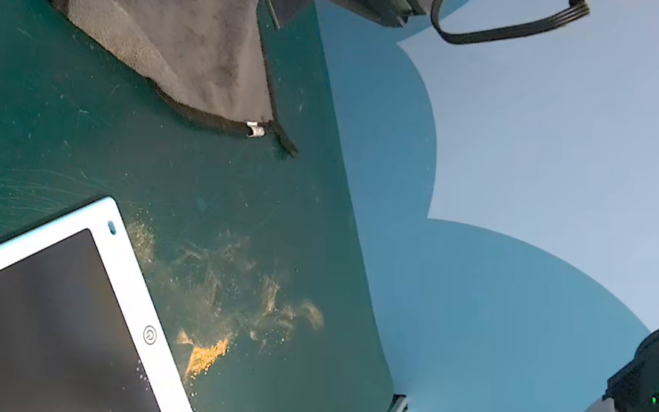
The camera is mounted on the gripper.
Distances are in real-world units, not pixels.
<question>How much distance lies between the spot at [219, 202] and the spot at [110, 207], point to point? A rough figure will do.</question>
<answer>I get 12 cm.</answer>
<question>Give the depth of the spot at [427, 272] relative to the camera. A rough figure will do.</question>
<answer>Around 72 cm.</answer>
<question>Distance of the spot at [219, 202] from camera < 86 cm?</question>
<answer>yes</answer>
